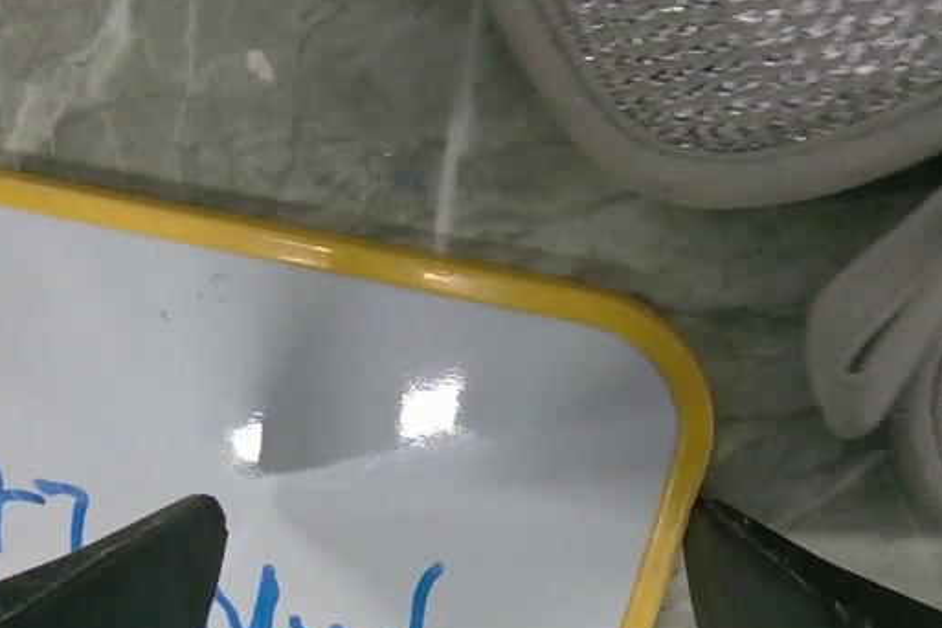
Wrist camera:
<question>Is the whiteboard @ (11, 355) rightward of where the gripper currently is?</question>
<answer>Nope</answer>
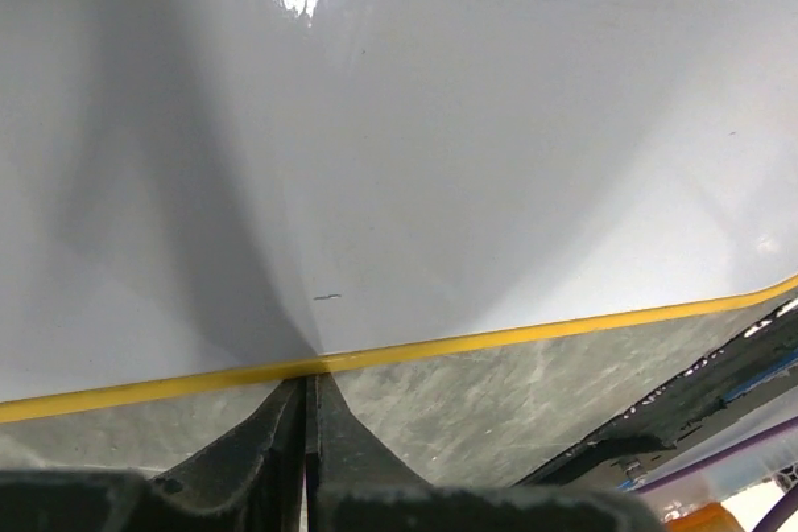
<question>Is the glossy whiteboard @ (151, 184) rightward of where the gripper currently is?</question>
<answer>Nope</answer>
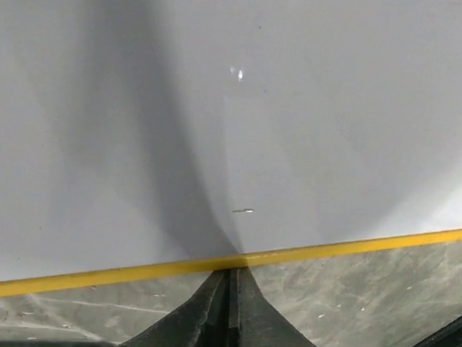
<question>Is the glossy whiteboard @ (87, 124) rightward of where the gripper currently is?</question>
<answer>Nope</answer>
